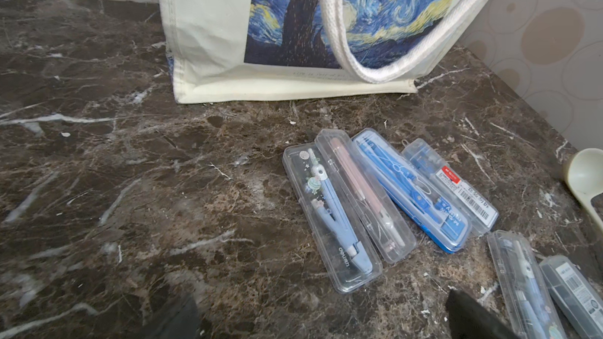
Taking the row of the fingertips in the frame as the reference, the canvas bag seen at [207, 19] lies above it.
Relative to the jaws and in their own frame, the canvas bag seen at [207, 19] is 9.2 centimetres left, 9.5 centimetres up and 16.8 centimetres forward.
